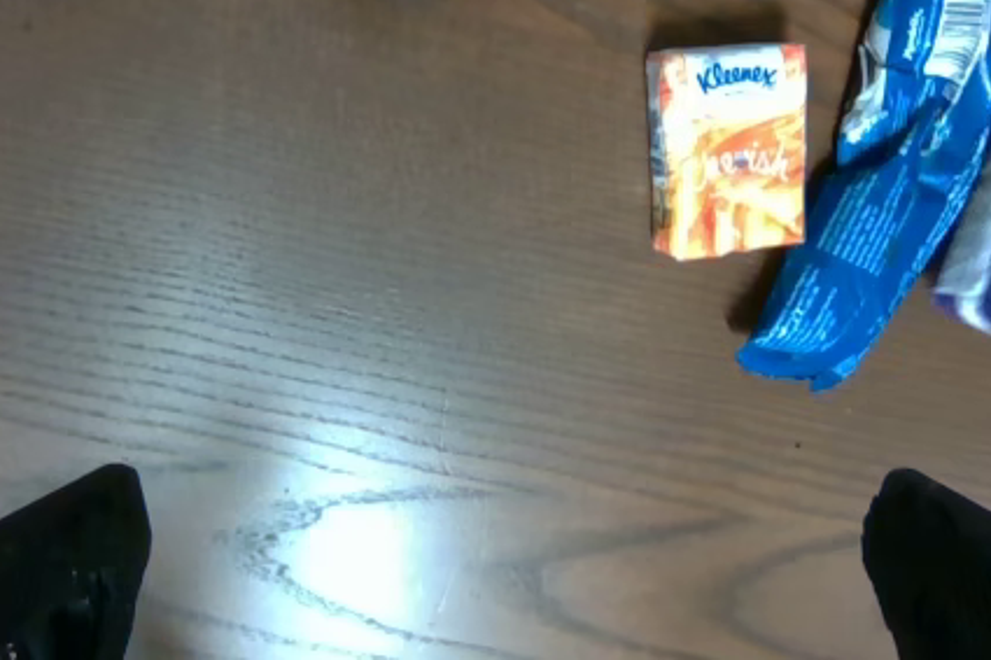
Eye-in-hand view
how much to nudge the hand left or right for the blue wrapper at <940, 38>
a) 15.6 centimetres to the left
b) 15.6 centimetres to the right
b

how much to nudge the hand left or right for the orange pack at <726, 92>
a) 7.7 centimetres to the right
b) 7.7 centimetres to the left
a

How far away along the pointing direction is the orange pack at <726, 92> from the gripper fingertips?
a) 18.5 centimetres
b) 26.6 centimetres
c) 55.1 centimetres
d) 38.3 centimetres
a

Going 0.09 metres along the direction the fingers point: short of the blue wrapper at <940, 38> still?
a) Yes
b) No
a

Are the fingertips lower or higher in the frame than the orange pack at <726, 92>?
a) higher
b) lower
b

